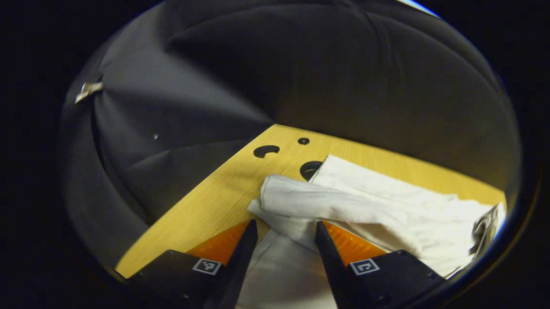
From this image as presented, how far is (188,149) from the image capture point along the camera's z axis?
0.378 metres

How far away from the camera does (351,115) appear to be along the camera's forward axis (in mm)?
254

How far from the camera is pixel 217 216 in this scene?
0.159 m

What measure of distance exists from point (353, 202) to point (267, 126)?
0.295 m

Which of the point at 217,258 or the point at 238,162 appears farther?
the point at 238,162

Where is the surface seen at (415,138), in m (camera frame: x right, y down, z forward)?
(0.274, -0.039, 0.212)

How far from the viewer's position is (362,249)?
0.073 metres

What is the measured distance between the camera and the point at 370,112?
0.229 metres

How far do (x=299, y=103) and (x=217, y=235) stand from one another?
0.274 metres

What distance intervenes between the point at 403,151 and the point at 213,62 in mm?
456

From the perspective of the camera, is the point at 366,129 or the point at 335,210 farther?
the point at 366,129

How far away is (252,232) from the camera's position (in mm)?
121

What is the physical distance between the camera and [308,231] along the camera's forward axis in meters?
0.128

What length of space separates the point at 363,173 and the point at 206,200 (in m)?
0.240

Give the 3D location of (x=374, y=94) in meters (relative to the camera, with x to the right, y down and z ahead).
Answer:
(0.159, -0.114, 0.199)

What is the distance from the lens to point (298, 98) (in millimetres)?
273

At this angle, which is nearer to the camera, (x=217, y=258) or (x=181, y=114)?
(x=217, y=258)

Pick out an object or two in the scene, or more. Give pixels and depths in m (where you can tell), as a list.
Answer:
- wooden counter (218, 199): 0.182 m
- white trousers (366, 205)
